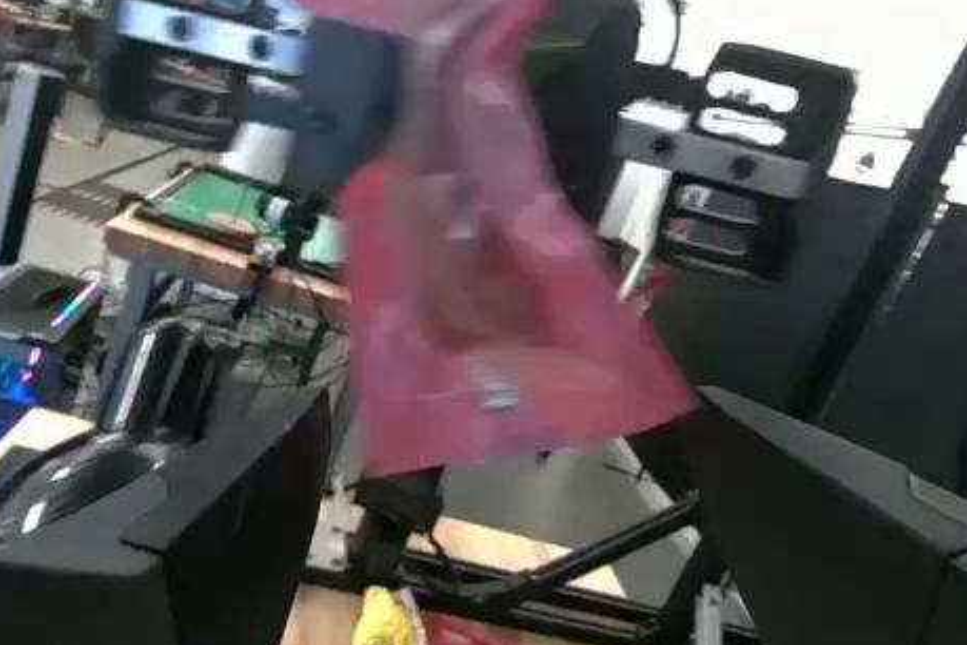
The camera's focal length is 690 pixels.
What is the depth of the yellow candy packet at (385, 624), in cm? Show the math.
Physical span ~ 6.2 cm
Endpoints: (359, 622), (422, 628)
Span in pixels = sqrt((422 - 359)**2 + (628 - 622)**2) = 63 px
Depth = focal length * physical span / span in pixels = 690 * 6.2 / 63 = 67.9 cm
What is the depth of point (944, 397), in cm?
220.1
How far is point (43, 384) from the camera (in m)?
1.631
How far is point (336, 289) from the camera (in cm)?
173.0
